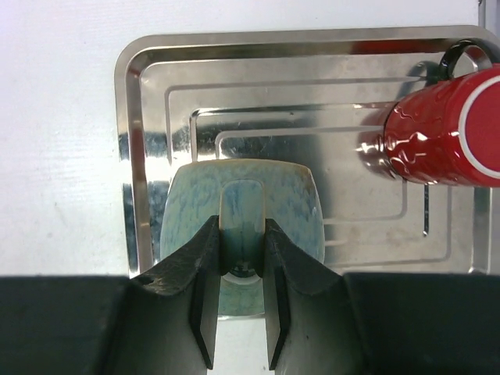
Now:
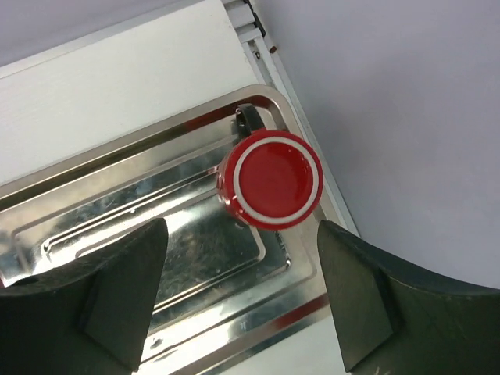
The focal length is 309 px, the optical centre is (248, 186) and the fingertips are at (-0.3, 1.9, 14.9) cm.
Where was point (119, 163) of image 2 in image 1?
[293, 58]
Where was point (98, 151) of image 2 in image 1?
[285, 36]
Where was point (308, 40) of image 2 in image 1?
out of view
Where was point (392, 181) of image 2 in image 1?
out of view
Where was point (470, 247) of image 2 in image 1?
out of view
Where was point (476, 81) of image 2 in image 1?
out of view
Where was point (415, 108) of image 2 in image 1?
out of view
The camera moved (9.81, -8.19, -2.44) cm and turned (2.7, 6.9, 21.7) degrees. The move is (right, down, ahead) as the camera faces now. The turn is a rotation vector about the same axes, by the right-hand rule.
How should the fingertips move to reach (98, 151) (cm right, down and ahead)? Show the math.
Same point in image 1: (285, 36)
Lens distortion: small
Corrected for the turn = (285, 36) rotated by (-2.7, -6.9, -21.7) degrees = (194, 57)
Parallax in x = 194 - 98 = 96 px
Pixels from centre = 194 - 248 = -54 px
Depth = (focal length * move right - pixels from centre * move ahead) / parallax = (309 * 9.81 - (-54) * (-2.44)) / 96 = (3031.29 - 131.76) / 96 = 2899.53 / 96 = 30.2 cm
Right of the camera = (x - centre x) * depth / focal length = (98 - 248) * 30.2 / 309 = -14.7 cm
Down from the camera = (y - centre y) * depth / focal length = (151 - 186) * 30.2 / 309 = -3.4 cm
Offset = (right, down, depth) - fingertips = (-14.7, -3.4, 30.2) - (-0.3, 1.9, 14.9) = (-14.4, -5.3, 15.3) cm
Is that point where the fingertips would close? no
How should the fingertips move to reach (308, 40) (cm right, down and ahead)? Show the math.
Same point in image 1: out of view, so can't triangulate
Depth: about 29.8 cm
Right of the camera: about 5.9 cm
Down from the camera: about -14.3 cm
Offset = (right, down, depth) - fingertips = (5.9, -14.3, 29.8) - (-0.3, 1.9, 14.9) = (6.2, -16.2, 14.9) cm
Is that point where the fingertips would close? no
